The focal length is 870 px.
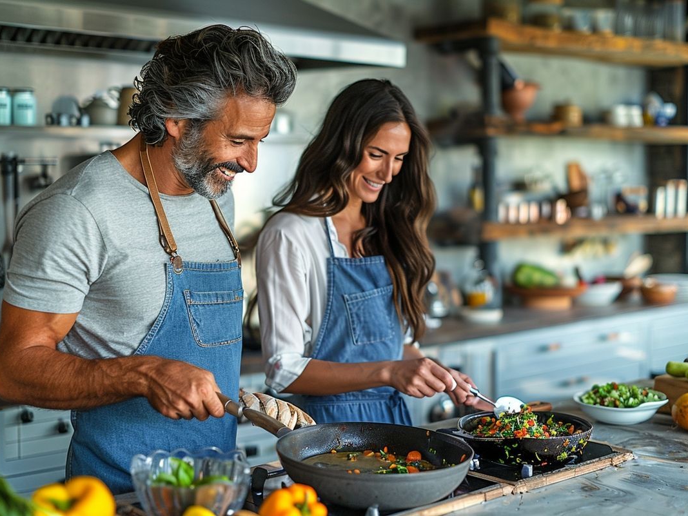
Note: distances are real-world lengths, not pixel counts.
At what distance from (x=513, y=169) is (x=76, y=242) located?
4139 mm

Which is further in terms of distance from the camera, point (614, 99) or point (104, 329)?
point (614, 99)

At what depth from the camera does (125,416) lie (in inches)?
83.6

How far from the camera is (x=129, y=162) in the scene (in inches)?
85.7

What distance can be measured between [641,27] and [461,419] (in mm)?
4577

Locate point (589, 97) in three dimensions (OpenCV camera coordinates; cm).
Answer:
(173, -114, 619)

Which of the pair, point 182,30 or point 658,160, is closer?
point 182,30

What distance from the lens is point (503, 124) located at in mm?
4963

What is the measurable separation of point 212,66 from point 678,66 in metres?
5.26

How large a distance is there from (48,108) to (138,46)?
481 mm

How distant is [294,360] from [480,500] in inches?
33.0

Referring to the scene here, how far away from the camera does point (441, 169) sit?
209 inches

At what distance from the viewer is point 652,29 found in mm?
6037

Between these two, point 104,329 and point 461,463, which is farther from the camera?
point 104,329

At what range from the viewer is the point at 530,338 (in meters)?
4.73

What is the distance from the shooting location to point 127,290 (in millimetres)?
2083

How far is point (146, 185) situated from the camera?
7.13 feet

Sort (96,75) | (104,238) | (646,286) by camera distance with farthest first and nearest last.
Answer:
(646,286) > (96,75) > (104,238)

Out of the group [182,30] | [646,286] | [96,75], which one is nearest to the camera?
[182,30]

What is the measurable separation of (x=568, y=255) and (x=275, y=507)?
4.94 meters

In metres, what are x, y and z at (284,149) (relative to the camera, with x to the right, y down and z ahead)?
(-0.31, -0.57, 4.55)

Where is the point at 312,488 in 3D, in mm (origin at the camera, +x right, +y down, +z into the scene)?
(-61, 448, 1699)

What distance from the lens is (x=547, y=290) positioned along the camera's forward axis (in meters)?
5.30
